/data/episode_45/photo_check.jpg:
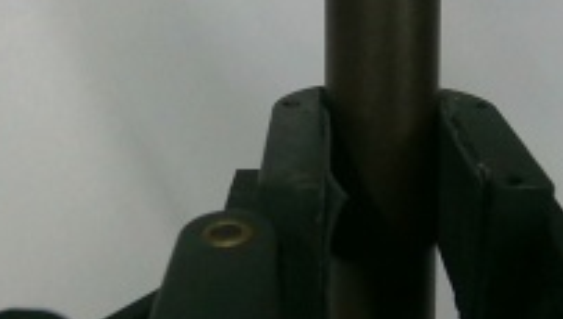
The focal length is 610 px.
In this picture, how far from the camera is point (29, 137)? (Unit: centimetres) 20.3
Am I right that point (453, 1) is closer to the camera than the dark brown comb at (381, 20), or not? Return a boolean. False
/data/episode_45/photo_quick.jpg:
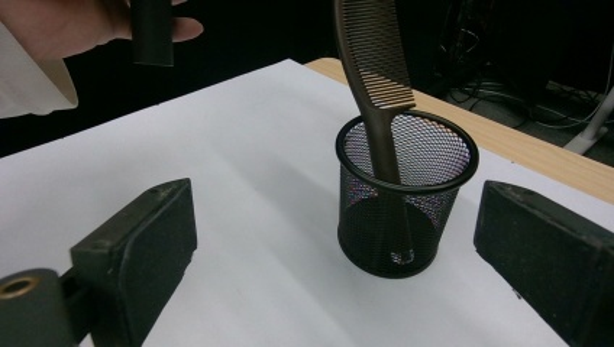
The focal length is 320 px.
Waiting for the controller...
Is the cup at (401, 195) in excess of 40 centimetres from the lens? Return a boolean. False
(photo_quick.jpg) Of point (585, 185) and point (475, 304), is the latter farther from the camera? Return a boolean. False
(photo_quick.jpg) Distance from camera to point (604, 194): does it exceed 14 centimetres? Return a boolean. True
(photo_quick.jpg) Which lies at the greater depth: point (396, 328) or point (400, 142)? point (400, 142)
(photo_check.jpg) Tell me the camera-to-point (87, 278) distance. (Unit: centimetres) 19.6
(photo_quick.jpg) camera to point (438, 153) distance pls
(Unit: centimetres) 23.0
